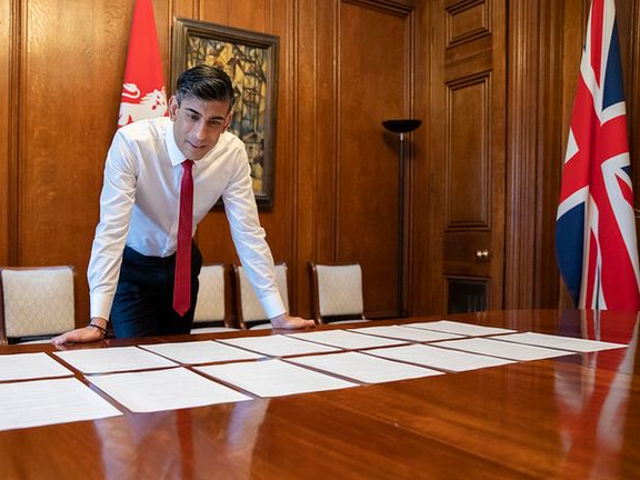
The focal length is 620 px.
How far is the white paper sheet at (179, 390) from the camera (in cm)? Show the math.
Edges: (87, 377), (251, 399)
Real size ≈ 30.4 cm
Size in pixels = √((251 − 87)² + (399 − 377)²) = 165 px
Depth = focal length × real size / size in pixels = 620 × 30.4 / 165 = 114.2 cm
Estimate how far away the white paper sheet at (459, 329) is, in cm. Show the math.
Edges: (404, 325), (515, 332)
Real size ≈ 37.5 cm
Size in pixels = √((515 − 404)² + (332 − 325)²) = 111 px
Depth = focal length × real size / size in pixels = 620 × 37.5 / 111 = 209.5 cm
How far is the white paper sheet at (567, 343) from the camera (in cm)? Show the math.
Edges: (493, 336), (626, 346)
Real size ≈ 38.0 cm
Size in pixels = √((626 − 493)² + (346 − 336)²) = 133 px
Depth = focal length × real size / size in pixels = 620 × 38.0 / 133 = 177.1 cm
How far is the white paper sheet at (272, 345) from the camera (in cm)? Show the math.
Edges: (220, 340), (339, 349)
Real size ≈ 32.5 cm
Size in pixels = √((339 − 220)² + (349 − 340)²) = 119 px
Depth = focal length × real size / size in pixels = 620 × 32.5 / 119 = 169.3 cm
